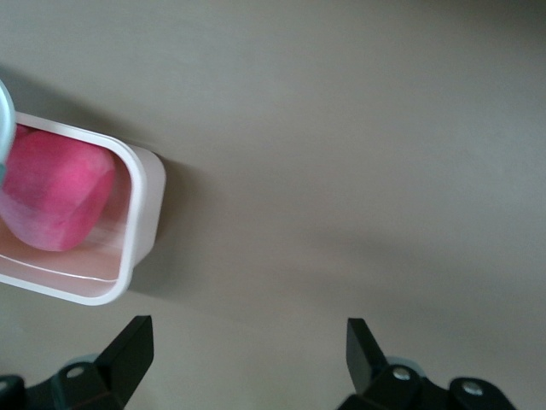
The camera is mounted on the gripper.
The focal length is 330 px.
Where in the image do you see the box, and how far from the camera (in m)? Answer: (129, 221), 0.422 meters
